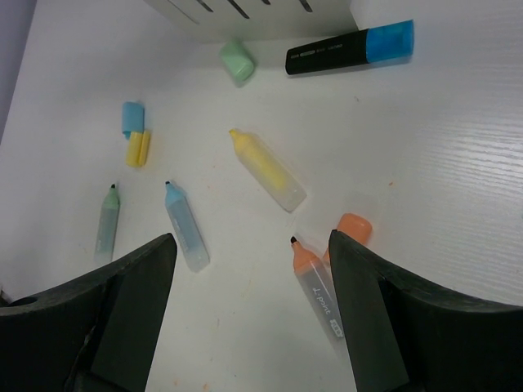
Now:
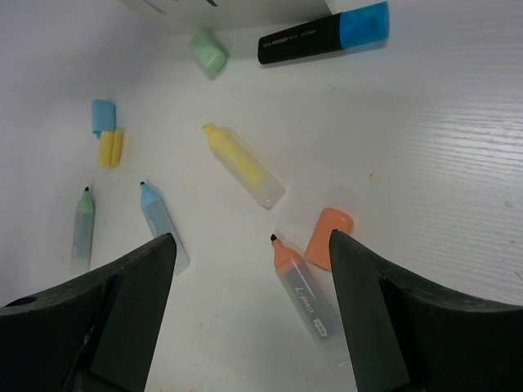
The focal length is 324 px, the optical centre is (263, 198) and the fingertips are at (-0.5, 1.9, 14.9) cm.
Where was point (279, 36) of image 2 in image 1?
[307, 48]
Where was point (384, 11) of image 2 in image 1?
[409, 29]
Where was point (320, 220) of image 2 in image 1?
[340, 225]
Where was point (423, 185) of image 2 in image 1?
[441, 196]
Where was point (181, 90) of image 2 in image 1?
[208, 96]
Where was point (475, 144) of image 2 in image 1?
[494, 158]
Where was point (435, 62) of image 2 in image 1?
[457, 79]
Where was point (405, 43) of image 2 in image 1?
[429, 60]
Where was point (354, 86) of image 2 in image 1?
[377, 99]
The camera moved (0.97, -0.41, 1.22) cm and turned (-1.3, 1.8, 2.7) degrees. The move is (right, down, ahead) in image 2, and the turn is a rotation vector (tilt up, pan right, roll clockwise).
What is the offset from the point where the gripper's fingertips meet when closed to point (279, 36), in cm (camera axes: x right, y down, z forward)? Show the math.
Match in image 1: (307, 48)
Lens distortion: small
With the camera's turn undone = (307, 48) rotated by (1.3, -1.8, -2.7) degrees = (290, 38)
Disparity in x = 290 - 279 = 11 px
Pixels from centre = 290 - 263 = 27 px
Depth = (focal length * move right - pixels from centre * move ahead) / disparity = (324 * 0.97 - 27 * 1.22) / 11 = (314.28 - 32.94) / 11 = 281.34 / 11 = 25.6 cm
Right of the camera ~ 1.3 cm
Down from the camera ~ -13.0 cm
From the fingertips = (right, down, depth) - fingertips = (1.3, -13.0, 25.6) - (-0.5, 1.9, 14.9) = (1.8, -14.9, 10.7) cm
Between the fingers? no
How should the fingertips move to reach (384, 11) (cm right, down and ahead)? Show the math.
Match in image 1: (409, 29)
Lens distortion: small
With the camera's turn undone = (409, 29) rotated by (1.3, -1.8, -2.7) degrees = (390, 15)
Disparity in x = 390 - 384 = 6 px, too small to triangulate
Depth by eye ~ 21.8 cm
Right of the camera ~ 8.3 cm
Down from the camera ~ -12.7 cm
From the fingertips = (right, down, depth) - fingertips = (8.3, -12.7, 21.8) - (-0.5, 1.9, 14.9) = (8.8, -14.6, 6.9) cm
Between the fingers? no
